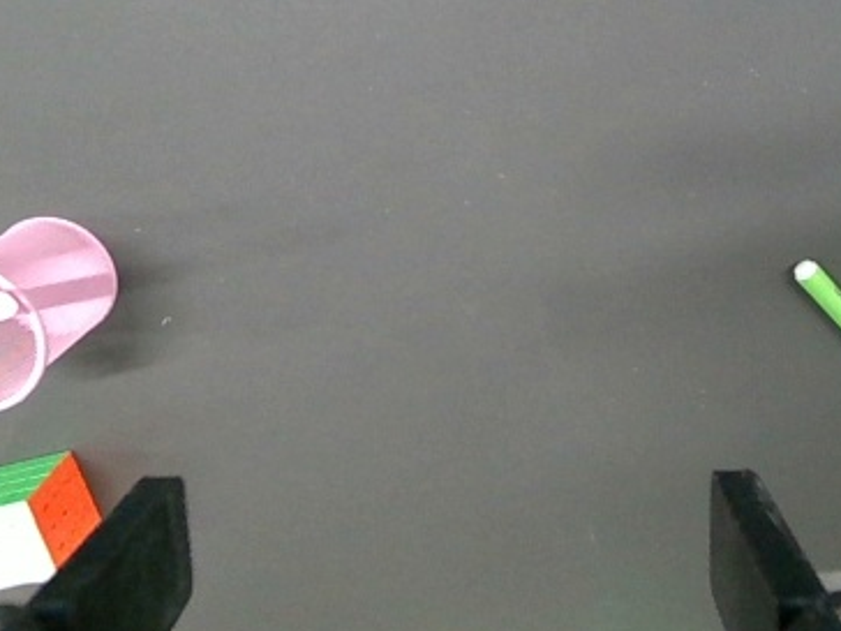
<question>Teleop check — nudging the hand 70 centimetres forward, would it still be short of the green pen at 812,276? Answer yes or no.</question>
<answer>no</answer>
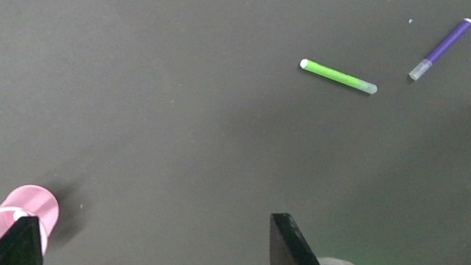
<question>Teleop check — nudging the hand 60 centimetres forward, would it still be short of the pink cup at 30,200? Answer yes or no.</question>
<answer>no</answer>
